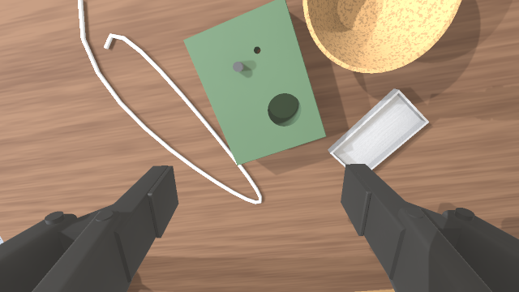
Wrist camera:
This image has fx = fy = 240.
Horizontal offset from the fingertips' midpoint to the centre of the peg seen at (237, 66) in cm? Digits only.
5.6

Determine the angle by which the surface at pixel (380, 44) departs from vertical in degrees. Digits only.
35

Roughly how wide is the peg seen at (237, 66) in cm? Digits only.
0.7

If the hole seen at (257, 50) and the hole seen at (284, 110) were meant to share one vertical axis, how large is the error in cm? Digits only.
5.2

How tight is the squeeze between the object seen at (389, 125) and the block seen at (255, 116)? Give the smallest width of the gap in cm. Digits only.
2.5

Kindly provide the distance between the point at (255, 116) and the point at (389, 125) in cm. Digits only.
13.5

